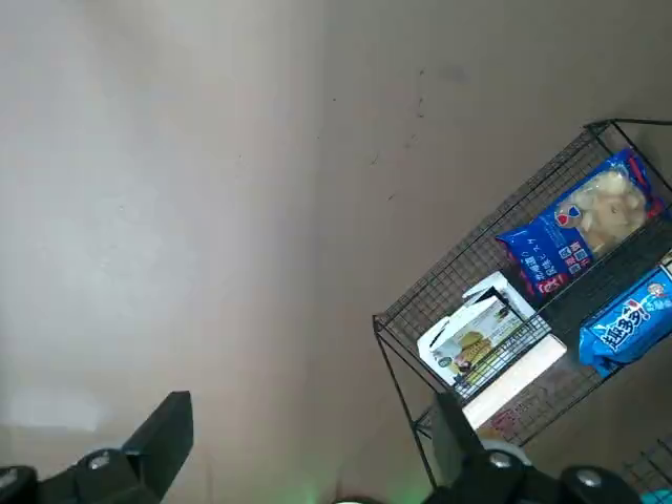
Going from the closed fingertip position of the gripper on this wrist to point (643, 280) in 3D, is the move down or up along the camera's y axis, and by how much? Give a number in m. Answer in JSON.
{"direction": "up", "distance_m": 0.028}

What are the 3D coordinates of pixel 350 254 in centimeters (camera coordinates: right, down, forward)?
(1.9, 0.1, 59.6)

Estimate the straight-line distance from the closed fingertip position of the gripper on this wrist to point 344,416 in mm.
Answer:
528

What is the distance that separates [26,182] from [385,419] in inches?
25.90

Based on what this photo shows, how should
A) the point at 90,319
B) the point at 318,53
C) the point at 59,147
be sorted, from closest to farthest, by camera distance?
the point at 318,53, the point at 59,147, the point at 90,319

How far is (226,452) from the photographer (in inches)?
26.36

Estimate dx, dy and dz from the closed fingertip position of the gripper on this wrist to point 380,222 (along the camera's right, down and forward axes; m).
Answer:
(0.071, -0.100, 0.429)

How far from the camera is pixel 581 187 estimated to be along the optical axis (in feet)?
1.719

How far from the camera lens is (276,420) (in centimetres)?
65.3

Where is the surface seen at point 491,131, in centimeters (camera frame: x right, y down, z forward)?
(21.1, -16.7, 55.3)

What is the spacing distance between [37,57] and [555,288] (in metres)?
0.791

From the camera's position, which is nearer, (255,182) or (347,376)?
(255,182)

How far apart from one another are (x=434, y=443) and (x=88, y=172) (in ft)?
2.100

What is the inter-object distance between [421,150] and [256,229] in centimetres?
26.1

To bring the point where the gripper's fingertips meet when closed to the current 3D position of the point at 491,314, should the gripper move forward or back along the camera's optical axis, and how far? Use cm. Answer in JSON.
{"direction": "forward", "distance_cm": 37.9}

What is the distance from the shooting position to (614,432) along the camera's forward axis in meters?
0.619

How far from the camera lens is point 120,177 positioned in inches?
23.49

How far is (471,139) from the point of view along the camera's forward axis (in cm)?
55.7

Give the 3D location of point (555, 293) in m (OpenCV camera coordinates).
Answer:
(0.308, 0.056, 0.569)

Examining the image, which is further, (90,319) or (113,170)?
(90,319)

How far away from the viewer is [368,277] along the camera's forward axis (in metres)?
0.601

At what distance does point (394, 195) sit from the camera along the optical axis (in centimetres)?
57.7

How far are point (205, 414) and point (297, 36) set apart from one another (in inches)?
23.21

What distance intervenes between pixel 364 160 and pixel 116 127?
0.362 meters

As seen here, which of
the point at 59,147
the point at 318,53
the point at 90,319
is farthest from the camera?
the point at 90,319

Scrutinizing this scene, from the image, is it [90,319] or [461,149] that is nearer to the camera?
[461,149]

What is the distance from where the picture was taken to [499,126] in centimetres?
55.2
